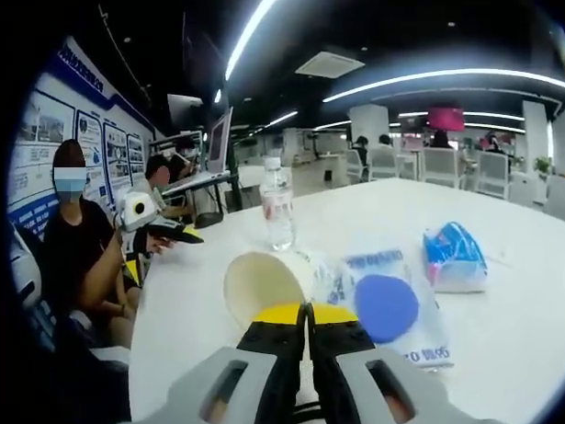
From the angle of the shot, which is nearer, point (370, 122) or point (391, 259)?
point (391, 259)

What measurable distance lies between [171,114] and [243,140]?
4027 mm

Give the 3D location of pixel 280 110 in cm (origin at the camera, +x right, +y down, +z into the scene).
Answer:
(-11.2, -278.7, 486.2)

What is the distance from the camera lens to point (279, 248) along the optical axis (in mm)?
384

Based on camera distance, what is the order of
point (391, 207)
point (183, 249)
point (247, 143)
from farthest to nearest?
1. point (247, 143)
2. point (391, 207)
3. point (183, 249)

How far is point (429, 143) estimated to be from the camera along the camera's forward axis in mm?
1867

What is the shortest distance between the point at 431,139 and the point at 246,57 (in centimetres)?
309.7

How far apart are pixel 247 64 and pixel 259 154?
266.0cm

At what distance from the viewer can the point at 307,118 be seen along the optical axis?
4848 millimetres

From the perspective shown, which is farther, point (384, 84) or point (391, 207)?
point (384, 84)

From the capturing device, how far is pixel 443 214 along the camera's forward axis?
1.366 ft

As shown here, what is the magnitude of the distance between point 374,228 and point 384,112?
200.28 inches

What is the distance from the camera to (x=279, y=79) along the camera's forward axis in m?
3.420

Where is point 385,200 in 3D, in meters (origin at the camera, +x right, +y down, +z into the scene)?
(0.349, -0.039, 0.596)

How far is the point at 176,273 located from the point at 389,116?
17.788 feet

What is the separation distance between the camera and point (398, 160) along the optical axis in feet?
10.091

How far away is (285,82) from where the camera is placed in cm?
356.4

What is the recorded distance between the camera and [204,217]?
0.587m

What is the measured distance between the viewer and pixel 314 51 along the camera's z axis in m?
2.278

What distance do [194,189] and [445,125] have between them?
3.242 meters

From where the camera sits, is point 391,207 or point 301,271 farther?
point 391,207

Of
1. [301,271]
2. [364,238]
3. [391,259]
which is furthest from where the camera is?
[364,238]

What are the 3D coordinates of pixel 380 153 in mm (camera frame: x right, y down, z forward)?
(1576, -975, 2772)
